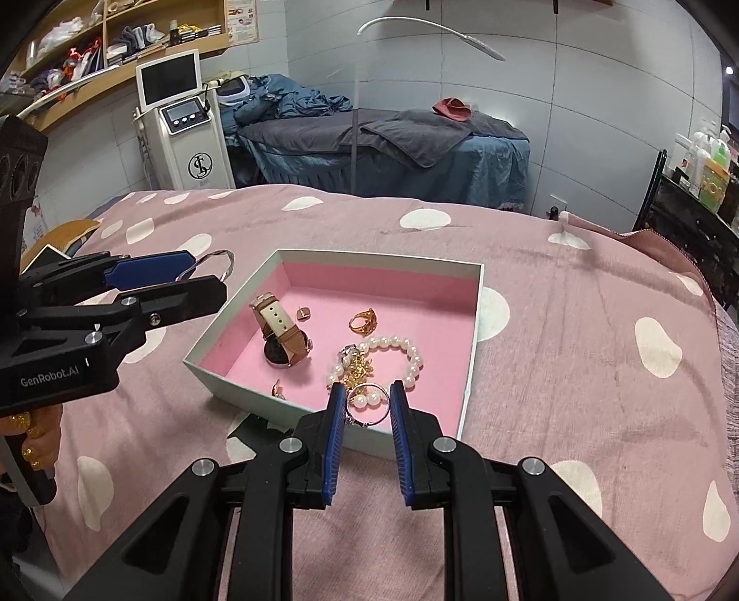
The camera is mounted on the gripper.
**What's the depth of the spot at <397, 261> in this frame? Answer in cm. No need to be exact. Number only.**
25

**Work out how far the spot at <279, 105> is from the camera's viewpoint. Answer in cm. No need to be exact. Number only.**
150

**Determine whether the spot at <395, 257> is located at a distance greater than 30 cm from the camera.**
no

**Compared with the spot at <184, 405>, is the spot at <440, 125> closer to the camera?**
no

**What distance separates the spot at <279, 105> from the spot at <184, 405>? Answer in cm. No need to be exact. Number only.**
191

